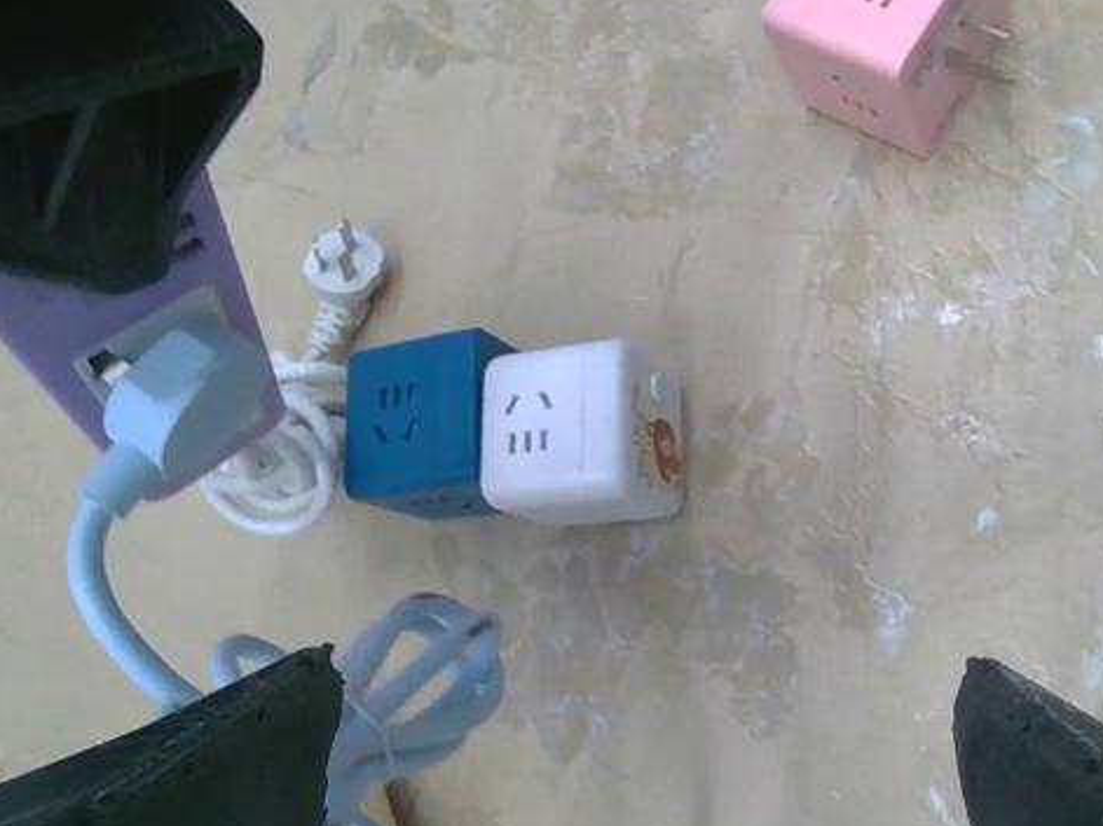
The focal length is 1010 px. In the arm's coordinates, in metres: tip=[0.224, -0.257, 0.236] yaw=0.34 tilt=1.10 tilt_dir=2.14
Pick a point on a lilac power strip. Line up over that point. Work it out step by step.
Lilac power strip: pixel (76, 333)
Where the gripper would land: (929, 708)
Offset right in the picture ≈ -0.130 m
Offset up in the picture ≈ 0.071 m
Picture right, in the arm's axes = (cos(yaw), sin(yaw)) = (cos(0.34), sin(0.34)) = (0.943, 0.333)
Picture up, in the arm's axes = (-sin(yaw), cos(yaw)) = (-0.333, 0.943)
Move = offset right × picture right + offset up × picture up = -0.130 × (0.943, 0.333) + 0.071 × (-0.333, 0.943) = (-0.146, 0.024) m
New position = tip + move = (0.224, -0.257) + (-0.146, 0.024) = (0.078, -0.233) m
Distance to move = √((-0.146)² + 0.024²) = 0.148 m
Lined up to begin with (within 0.02 m)? 0.148 ≥ 0.02, so no
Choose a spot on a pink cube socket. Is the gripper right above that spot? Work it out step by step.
Pink cube socket: pixel (881, 5)
Where the gripper would land: (929, 708)
Offset right in the picture ≈ 0.006 m (as if seen from straight overhead; perspective puts the point's pixel left of the landing spot)
Offset up in the picture ≈ 0.225 m
Picture right, in the arm's axes = (cos(yaw), sin(yaw)) = (cos(0.34), sin(0.34)) = (0.943, 0.333)
Picture up, in the arm's axes = (-sin(yaw), cos(yaw)) = (-0.333, 0.943)
Move = offset right × picture right + offset up × picture up = 0.006 × (0.943, 0.333) + 0.225 × (-0.333, 0.943) = (-0.069, 0.214) m
New position = tip + move = (0.224, -0.257) + (-0.069, 0.214) = (0.155, -0.043) m
Distance to move = √((-0.069)² + 0.214²) = 0.225 m
Lined up (within 0.02 m)? 0.225 ≥ 0.02, so no
